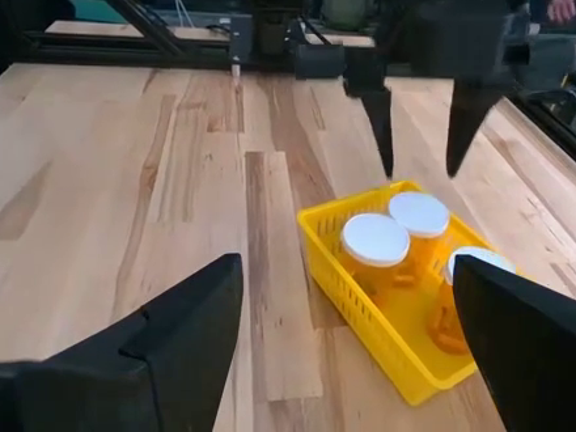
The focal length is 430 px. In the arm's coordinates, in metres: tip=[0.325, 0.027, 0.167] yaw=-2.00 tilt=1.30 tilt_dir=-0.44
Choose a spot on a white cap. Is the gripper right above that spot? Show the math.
White cap: pixel (375, 237)
Where the gripper would land: below the image
Offset right in the image ≈ 0.035 m
Offset up in the image ≈ 0.135 m
Image right, in the arm's axes = (cos(yaw), sin(yaw)) = (cos(-2.00), sin(-2.00)) = (-0.416, -0.909)
Image up, in the arm's axes = (-sin(yaw), cos(yaw)) = (0.909, -0.416)
Move = offset right × image right + offset up × image up = 0.035 × (-0.416, -0.909) + 0.135 × (0.909, -0.416) = (0.108, -0.088) m
Target = tip + move = (0.325, 0.027) + (0.108, -0.088) = (0.433, -0.061) m
Length of the move = √(0.108² + (-0.088)²) = 0.139 m
Lined up (within 0.02 m)? 0.139 ≥ 0.02, so no
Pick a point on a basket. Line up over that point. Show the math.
Basket: pixel (424, 371)
Where the gripper would land: below the image
Offset right in the image ≈ 0.056 m
Offset up in the image ≈ 0.051 m
Image right, in the arm's axes = (cos(yaw), sin(yaw)) = (cos(-2.00), sin(-2.00)) = (-0.416, -0.909)
Image up, in the arm's axes = (-sin(yaw), cos(yaw)) = (0.909, -0.416)
Move = offset right × image right + offset up × image up = 0.056 × (-0.416, -0.909) + 0.051 × (0.909, -0.416) = (0.023, -0.072) m
Target = tip + move = (0.325, 0.027) + (0.023, -0.072) = (0.348, -0.045) m
Length of the move = √(0.023² + (-0.072)²) = 0.076 m
Lined up to begin with (within 0.02 m)? 0.076 ≥ 0.02, so no
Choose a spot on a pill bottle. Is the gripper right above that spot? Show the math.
Pill bottle: pixel (444, 322)
Where the gripper would land: below the image
Offset right in the image ≈ 0.089 m
Offset up in the image ≈ 0.112 m
Image right, in the arm's axes = (cos(yaw), sin(yaw)) = (cos(-2.00), sin(-2.00)) = (-0.416, -0.909)
Image up, in the arm's axes = (-sin(yaw), cos(yaw)) = (0.909, -0.416)
Move = offset right × image right + offset up × image up = 0.089 × (-0.416, -0.909) + 0.112 × (0.909, -0.416) = (0.065, -0.127) m
Target = tip + move = (0.325, 0.027) + (0.065, -0.127) = (0.390, -0.100) m
Length of the move = √(0.065² + (-0.127)²) = 0.143 m
Lined up (within 0.02 m)? 0.143 ≥ 0.02, so no
